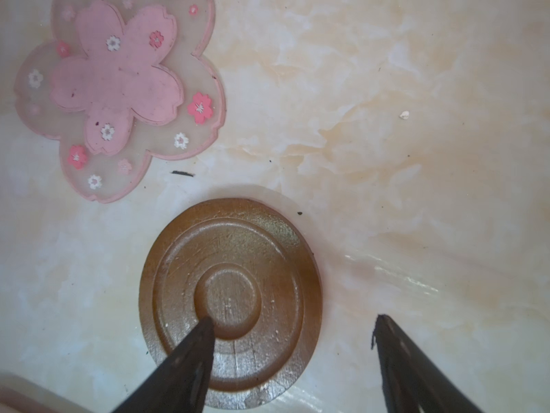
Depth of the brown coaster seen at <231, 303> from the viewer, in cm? Estimated at 14.3 centimetres.
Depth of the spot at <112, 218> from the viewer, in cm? Estimated at 16.3 centimetres.
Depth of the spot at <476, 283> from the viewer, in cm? Estimated at 11.9 centimetres.
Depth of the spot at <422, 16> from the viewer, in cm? Estimated at 12.9 centimetres.
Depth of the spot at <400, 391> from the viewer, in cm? Estimated at 7.9 centimetres.
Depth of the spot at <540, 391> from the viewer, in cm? Estimated at 11.1 centimetres.
